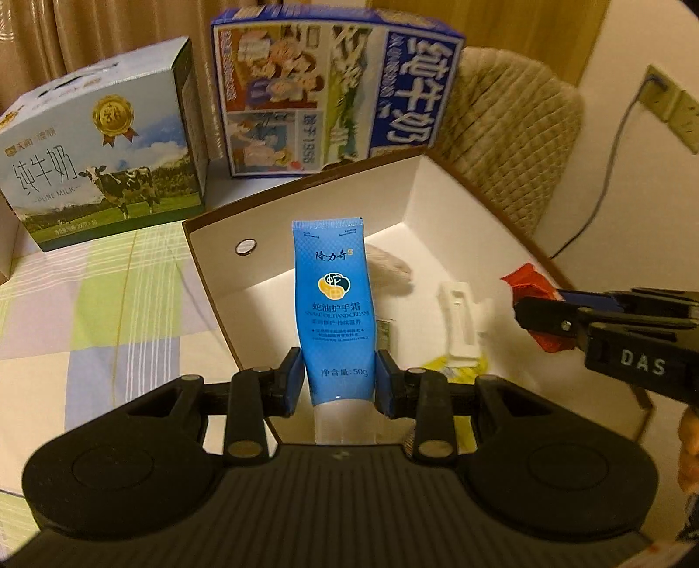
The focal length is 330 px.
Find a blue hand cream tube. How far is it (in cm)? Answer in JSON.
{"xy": [336, 324], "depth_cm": 15.4}
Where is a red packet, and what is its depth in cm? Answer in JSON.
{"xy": [525, 282], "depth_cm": 16.6}
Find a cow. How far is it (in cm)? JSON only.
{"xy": [120, 188], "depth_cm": 29.9}
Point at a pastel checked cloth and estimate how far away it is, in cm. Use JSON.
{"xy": [100, 322], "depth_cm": 28.1}
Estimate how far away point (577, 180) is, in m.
0.563
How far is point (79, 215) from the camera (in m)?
0.301
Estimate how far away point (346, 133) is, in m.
0.375
